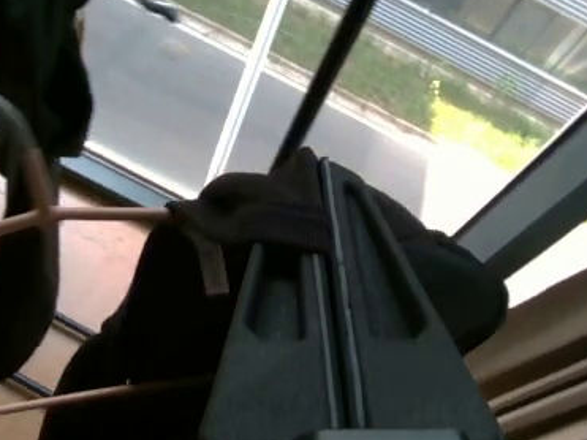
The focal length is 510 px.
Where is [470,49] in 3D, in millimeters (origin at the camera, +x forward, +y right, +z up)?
(881, 308, 296)

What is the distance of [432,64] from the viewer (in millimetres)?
923

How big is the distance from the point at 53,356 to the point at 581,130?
119.9cm

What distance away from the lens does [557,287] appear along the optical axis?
3.460 ft

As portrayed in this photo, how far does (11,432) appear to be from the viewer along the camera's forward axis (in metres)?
1.068

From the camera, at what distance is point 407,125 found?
104.3 cm

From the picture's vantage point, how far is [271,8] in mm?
938

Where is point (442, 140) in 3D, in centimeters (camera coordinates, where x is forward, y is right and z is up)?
(104.1, 30.3, 16.3)

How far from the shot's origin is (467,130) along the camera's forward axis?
3.294 ft

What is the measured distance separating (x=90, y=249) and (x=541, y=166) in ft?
3.589

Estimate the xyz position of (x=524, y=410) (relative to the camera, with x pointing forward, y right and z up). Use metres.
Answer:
(1.117, 0.497, -0.410)

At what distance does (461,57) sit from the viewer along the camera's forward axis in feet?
2.938

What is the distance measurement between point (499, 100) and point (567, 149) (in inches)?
5.87

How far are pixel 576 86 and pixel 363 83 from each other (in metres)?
0.373

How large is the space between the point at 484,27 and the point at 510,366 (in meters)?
0.735

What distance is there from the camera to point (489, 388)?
3.937 ft

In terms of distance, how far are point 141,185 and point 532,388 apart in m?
1.113

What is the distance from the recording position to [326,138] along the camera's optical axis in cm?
114.4
